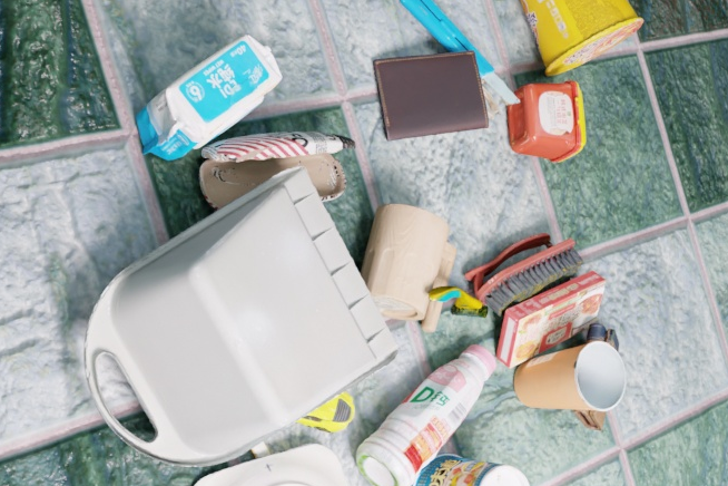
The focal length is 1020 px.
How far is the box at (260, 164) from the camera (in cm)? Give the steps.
Edges: (200, 156), (353, 144)
Physical size across the view ≈ 15.7 cm
Size in the image = sqrt((353 - 200)^2 + (156 - 144)^2) = 153 px
Depth = focal length * physical size / size in the image = 1020 * 15.7 / 153 = 104.7 cm
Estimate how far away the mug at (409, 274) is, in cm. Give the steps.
Edges: (421, 208), (390, 320)
Physical size across the view ≈ 12.7 cm
Size in the image = sqrt((421 - 390)^2 + (320 - 208)^2) = 116 px
Depth = focal length * physical size / size in the image = 1020 * 12.7 / 116 = 111.7 cm
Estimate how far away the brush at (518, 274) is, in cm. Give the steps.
Edges: (472, 295), (574, 241)
Physical size across the view ≈ 13.7 cm
Size in the image = sqrt((574 - 472)^2 + (295 - 241)^2) = 115 px
Depth = focal length * physical size / size in the image = 1020 * 13.7 / 115 = 121.5 cm
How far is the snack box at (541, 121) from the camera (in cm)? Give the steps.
Edges: (551, 83), (551, 162)
Physical size across the view ≈ 9.7 cm
Size in the image = 162 - 83 = 79 px
Depth = focal length * physical size / size in the image = 1020 * 9.7 / 79 = 125.2 cm
